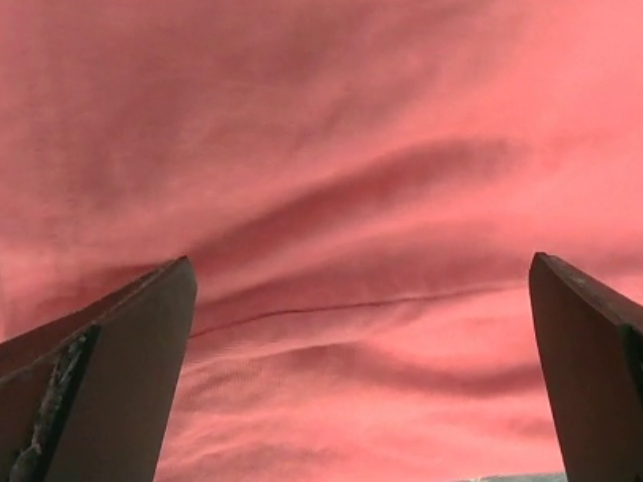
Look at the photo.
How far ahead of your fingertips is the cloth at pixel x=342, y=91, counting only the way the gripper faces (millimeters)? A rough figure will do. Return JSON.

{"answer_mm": 69}

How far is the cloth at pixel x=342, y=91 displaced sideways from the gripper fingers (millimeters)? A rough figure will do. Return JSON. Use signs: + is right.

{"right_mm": -6}

